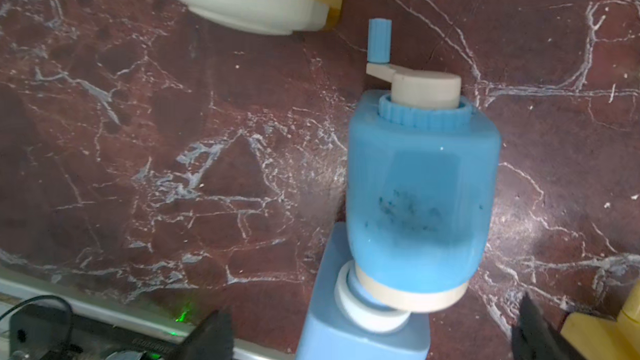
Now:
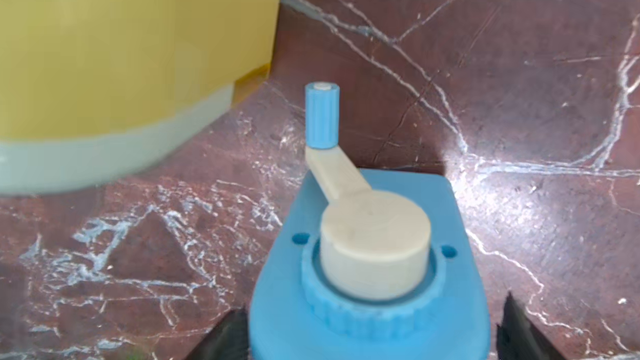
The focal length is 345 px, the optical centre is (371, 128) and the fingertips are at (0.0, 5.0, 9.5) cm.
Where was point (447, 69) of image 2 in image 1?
[464, 16]
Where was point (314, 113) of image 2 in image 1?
[374, 37]
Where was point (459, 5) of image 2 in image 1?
out of view
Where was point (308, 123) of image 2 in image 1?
[370, 45]
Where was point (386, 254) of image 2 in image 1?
[436, 79]
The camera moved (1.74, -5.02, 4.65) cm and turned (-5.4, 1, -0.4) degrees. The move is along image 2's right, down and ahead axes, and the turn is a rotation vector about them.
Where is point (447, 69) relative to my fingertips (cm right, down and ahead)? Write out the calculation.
In image 1: (464, 16)
Lens distortion: small
Without the rotation = (464, 16) rotated by (5.4, -1, 0.4) degrees = (462, -20)
Shift in y = -20 - 69 = -89 px
Pixels from centre = -20 - 128 = -148 px
Depth = (focal length × move down - pixels from centre × move ahead) / shift = (345 × (-5.02) - (-148) × 4.65) / (-89) = (-1731.9 - (-688.2)) / (-89) = -1043.7 / (-89) = 11.7 cm
Right of the camera = (x - centre x) × depth / focal length = (447 - 371) × 11.7 / 345 = 2.6 cm
Down from the camera = (y - centre y) × depth / focal length = (69 - 128) × 11.7 / 345 = -2.0 cm
Offset = (right, down, depth) - fingertips = (2.6, -2.0, 11.7) - (0.0, 5.0, 9.5) = (2.6, -7.0, 2.2) cm
Between the fingers? no
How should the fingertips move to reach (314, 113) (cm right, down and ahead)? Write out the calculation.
In image 1: (374, 37)
Lens distortion: small
Without the rotation = (374, 37) rotated by (5.4, -1, 0.4) degrees = (369, 1)
Shift in y = 1 - 113 = -112 px
Pixels from centre = 1 - 128 = -127 px
Depth = (focal length × move down - pixels from centre × move ahead) / shift = (345 × (-5.02) - (-127) × 4.65) / (-112) = (-1731.9 - (-590.55)) / (-112) = -1141.35 / (-112) = 10.2 cm
Right of the camera = (x - centre x) × depth / focal length = (314 - 371) × 10.2 / 345 = -1.7 cm
Down from the camera = (y - centre y) × depth / focal length = (113 - 128) × 10.2 / 345 = -0.4 cm
Offset = (right, down, depth) - fingertips = (-1.7, -0.4, 10.2) - (0.0, 5.0, 9.5) = (-1.7, -5.4, 0.7) cm
Between the fingers? no
